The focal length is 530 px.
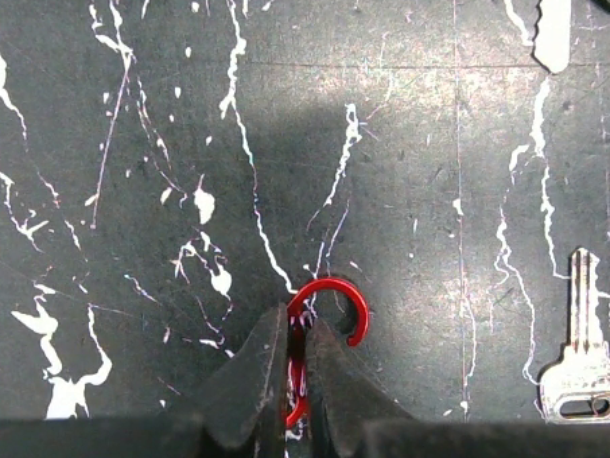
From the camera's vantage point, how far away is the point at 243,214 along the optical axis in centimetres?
14.7

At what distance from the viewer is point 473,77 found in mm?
138

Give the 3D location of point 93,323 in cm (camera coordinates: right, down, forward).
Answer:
(-6.2, 2.8, 15.4)

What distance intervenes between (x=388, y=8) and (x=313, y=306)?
0.081m

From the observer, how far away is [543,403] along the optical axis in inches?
5.93

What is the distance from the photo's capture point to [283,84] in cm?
14.1

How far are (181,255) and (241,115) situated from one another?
1.67 inches

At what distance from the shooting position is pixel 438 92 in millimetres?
139

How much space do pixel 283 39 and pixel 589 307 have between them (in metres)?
0.111

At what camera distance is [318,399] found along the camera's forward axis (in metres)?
0.087

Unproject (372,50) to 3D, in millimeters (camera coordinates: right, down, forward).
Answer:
(17, -46, 139)

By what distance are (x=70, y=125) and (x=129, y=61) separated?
0.95 inches

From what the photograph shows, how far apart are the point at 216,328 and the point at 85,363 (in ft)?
0.138

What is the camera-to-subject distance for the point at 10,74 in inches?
5.65

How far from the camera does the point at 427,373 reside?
0.498 feet

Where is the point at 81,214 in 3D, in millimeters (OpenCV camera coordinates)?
(-63, -4, 149)

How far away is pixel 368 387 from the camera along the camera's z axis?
0.296 feet

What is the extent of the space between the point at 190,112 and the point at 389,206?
5.9 cm
